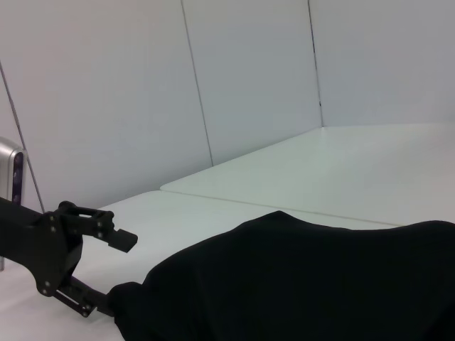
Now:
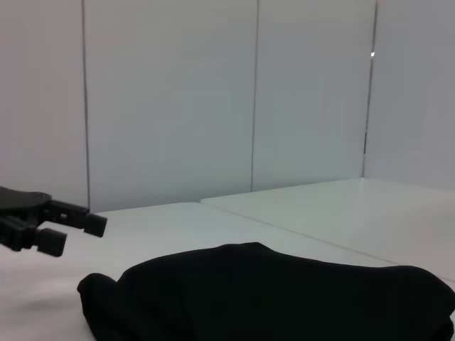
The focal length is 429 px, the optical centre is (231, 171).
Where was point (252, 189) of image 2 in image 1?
[212, 163]
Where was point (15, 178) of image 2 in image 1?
out of view
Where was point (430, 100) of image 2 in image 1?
[372, 36]
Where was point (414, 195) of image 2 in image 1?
[371, 136]
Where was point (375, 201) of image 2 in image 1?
[333, 151]
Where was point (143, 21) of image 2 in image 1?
[55, 13]
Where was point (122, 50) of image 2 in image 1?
[40, 48]
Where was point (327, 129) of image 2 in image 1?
[277, 86]
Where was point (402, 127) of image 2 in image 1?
[351, 69]
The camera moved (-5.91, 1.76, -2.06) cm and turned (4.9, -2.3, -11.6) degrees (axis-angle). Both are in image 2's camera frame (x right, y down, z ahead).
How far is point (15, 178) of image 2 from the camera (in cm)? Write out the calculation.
Match in image 1: out of view, so can't triangulate
Estimated depth ≈ 78.6 cm
